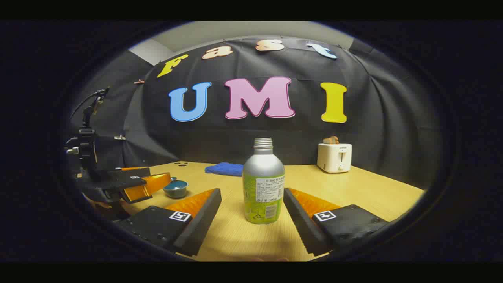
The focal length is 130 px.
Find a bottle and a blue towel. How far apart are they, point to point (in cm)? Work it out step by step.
Bottle: pixel (262, 167), depth ≈ 16.5 cm
Blue towel: pixel (229, 169), depth ≈ 54.9 cm
Offset in the image plane ≈ 14.8 cm
Depth offset = 54.9 - 16.5 = 38.4 cm
Distance = √(offset in the image plane² + depth offset²) = √(14.8² + 38.4²) = 41.2 cm
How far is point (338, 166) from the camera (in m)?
0.460
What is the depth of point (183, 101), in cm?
62.2
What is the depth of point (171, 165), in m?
0.630
